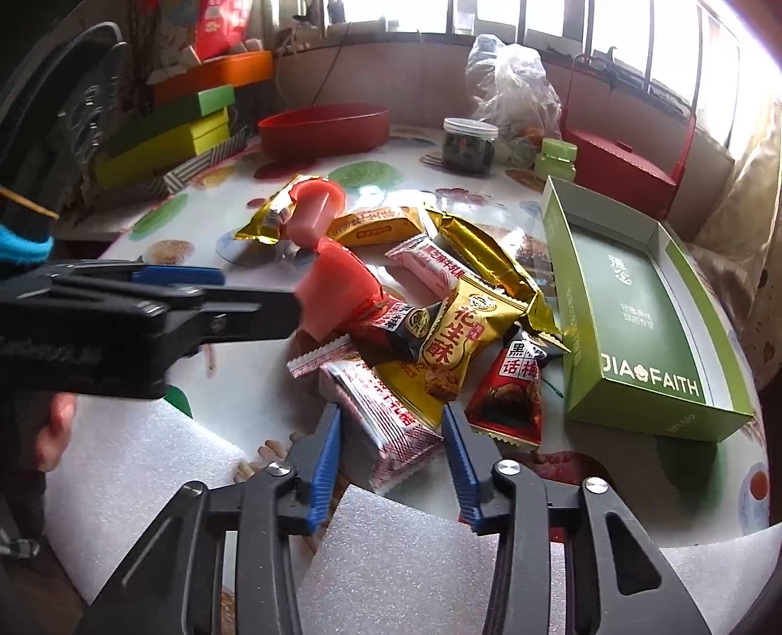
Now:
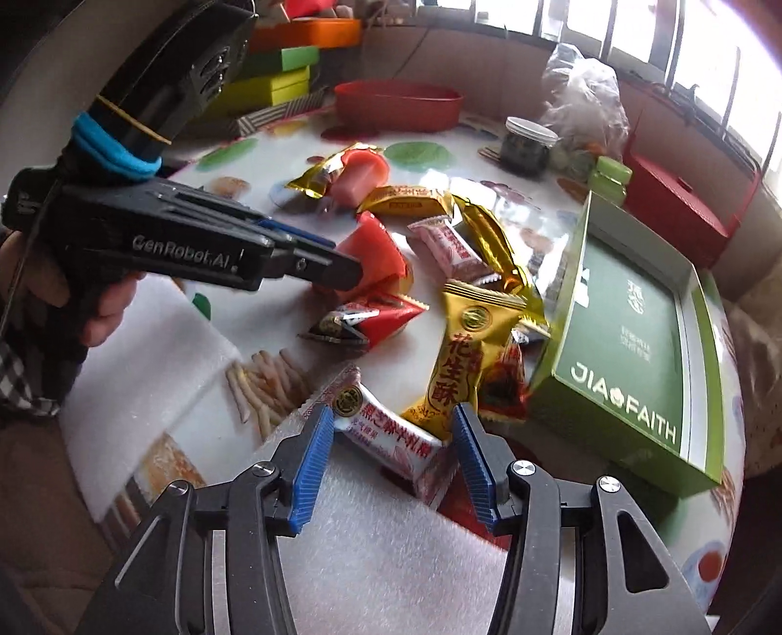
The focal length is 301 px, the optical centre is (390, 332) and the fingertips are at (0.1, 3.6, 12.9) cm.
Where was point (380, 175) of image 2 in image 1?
[335, 205]
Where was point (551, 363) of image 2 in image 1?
[597, 367]
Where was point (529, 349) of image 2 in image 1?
[551, 356]
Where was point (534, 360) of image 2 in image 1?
[562, 371]
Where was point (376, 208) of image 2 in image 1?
[343, 242]
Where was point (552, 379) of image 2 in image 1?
[602, 380]
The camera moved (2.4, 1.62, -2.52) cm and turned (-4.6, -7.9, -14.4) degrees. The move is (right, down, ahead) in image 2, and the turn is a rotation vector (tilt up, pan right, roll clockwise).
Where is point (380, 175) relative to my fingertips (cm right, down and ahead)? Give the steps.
Same point in image 1: (335, 205)
Lens distortion: large, but it mostly cancels out here
Without the rotation = (335, 205) rotated by (4.6, 7.9, 14.4) degrees = (413, 172)
Parallax in x = 413 - 380 = 33 px
Pixels from centre = 413 - 390 = 23 px
Depth = (focal length · move right - pixels from centre · move ahead) / parallax = (301 · 2.4 - 23 · (-2.52)) / 33 = (722.4 - (-57.96)) / 33 = 780.36 / 33 = 23.6 cm
Right of the camera ≈ -0.9 cm
Down from the camera ≈ -13.6 cm
From the fingertips = (right, down, depth) - fingertips = (-0.9, -13.6, 23.6) - (0.1, 3.6, 12.9) = (-1.0, -17.2, 10.7) cm
Between the fingers? no
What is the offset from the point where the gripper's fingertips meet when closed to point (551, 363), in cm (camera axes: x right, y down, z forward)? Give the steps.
Same point in image 1: (597, 367)
Lens distortion: too large to triangulate
Depth ≈ 12.0 cm
Right of the camera ≈ 7.2 cm
Down from the camera ≈ 1.4 cm
From the fingertips = (right, down, depth) - fingertips = (7.2, 1.4, 12.0) - (0.1, 3.6, 12.9) = (7.1, -2.2, -0.9) cm
Between the fingers? no
